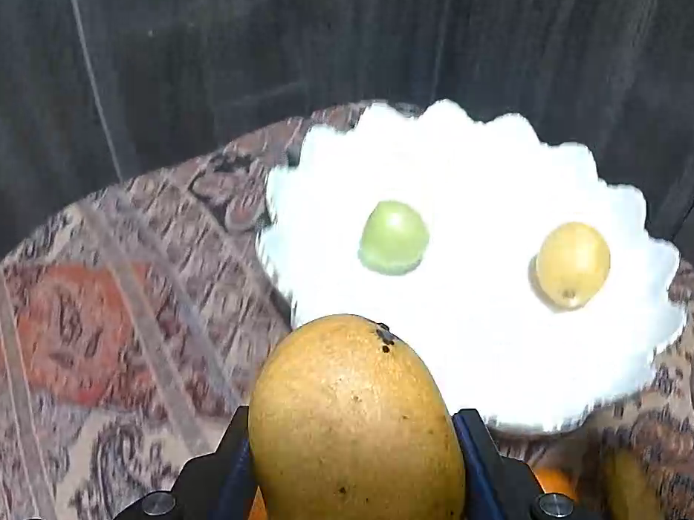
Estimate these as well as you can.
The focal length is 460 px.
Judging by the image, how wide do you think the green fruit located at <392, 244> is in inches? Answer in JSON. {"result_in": 1.7}
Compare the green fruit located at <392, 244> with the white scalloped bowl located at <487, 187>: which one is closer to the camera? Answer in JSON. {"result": "green fruit"}
